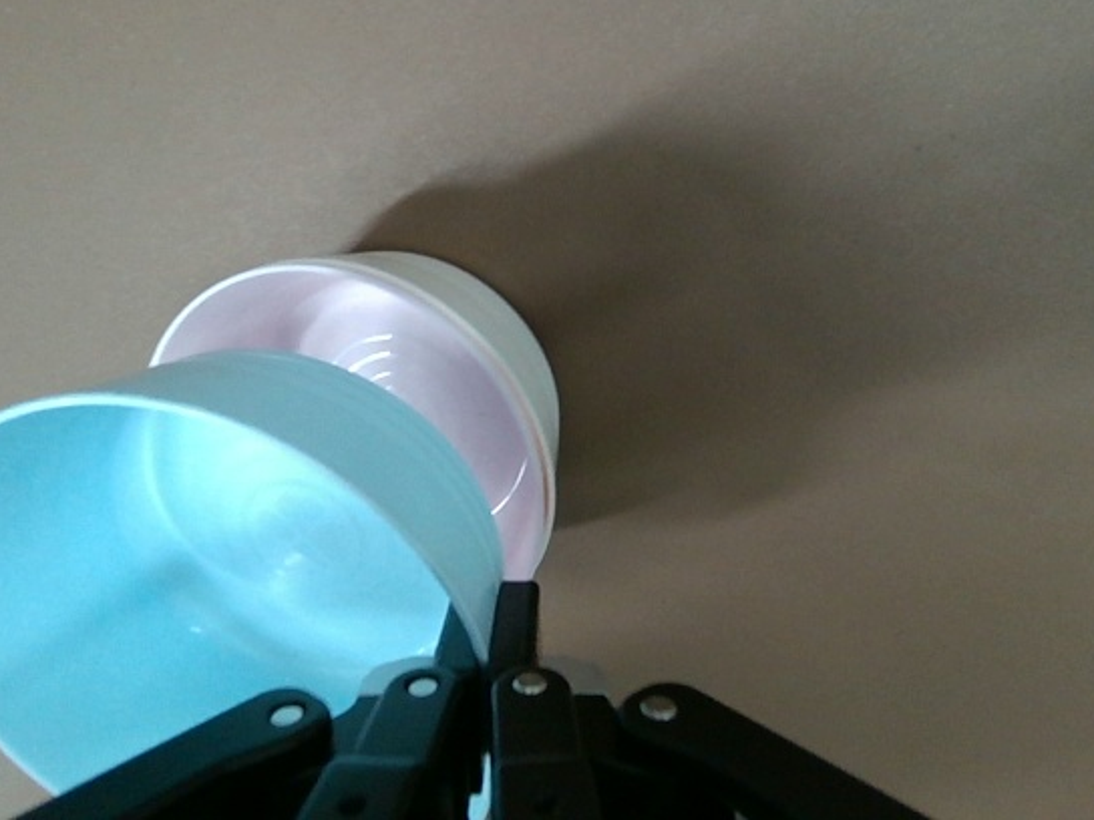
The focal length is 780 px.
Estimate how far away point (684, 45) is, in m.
0.192
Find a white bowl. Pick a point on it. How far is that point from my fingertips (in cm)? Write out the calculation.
Where the fingertips would meet: at (496, 624), depth ≈ 16.4 cm
White bowl: at (503, 338), depth ≈ 21.1 cm
Forward = object depth − fingertip depth = 21.1 − 16.4 = 4.7 cm
Right of the fingertips ≈ -0.1 cm
Down from the fingertips ≈ -6.0 cm
Straight-line distance = √(forward² + right² + down²) = √(4.7² + (-0.1)² + (-6.0)²) = 7.6 cm
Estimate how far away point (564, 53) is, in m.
0.200
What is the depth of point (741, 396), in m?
0.223
